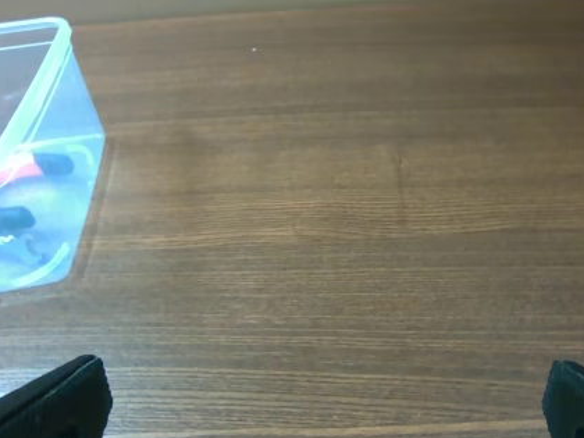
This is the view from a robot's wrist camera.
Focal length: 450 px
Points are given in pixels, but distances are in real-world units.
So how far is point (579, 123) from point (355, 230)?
about 219 millimeters
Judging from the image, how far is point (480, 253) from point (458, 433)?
about 112 millimeters
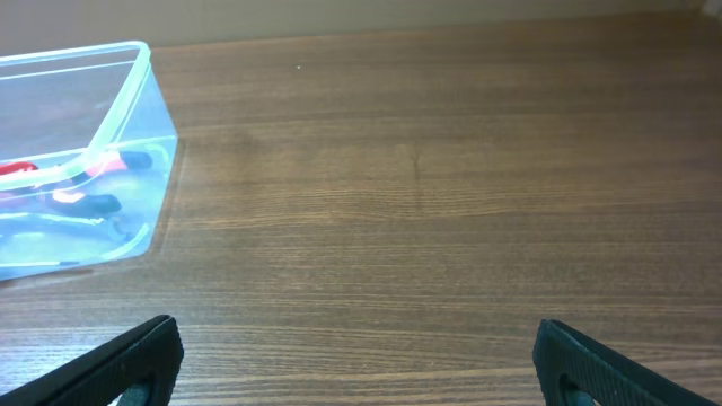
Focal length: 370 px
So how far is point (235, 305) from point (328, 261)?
about 71 millimeters
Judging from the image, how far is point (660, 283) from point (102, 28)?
about 741 millimeters
